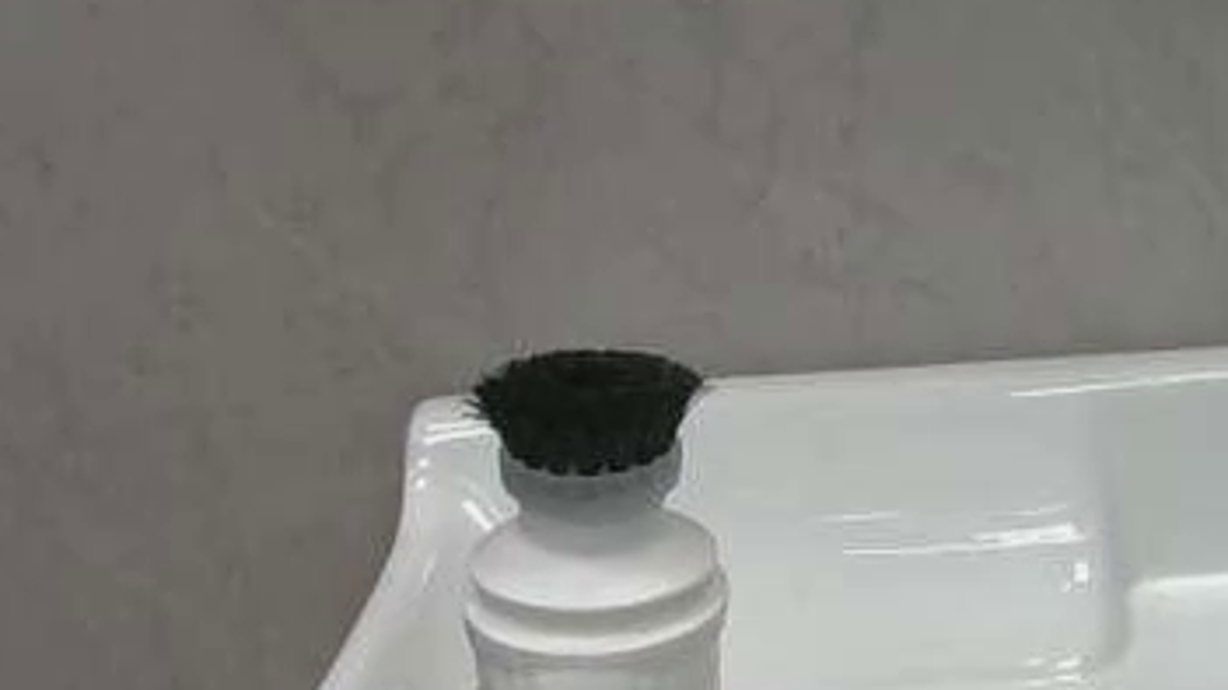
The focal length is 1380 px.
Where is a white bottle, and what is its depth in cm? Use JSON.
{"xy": [600, 597], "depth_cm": 18.9}
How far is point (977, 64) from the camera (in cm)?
41.6
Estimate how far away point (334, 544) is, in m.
0.48
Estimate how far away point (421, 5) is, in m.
0.41
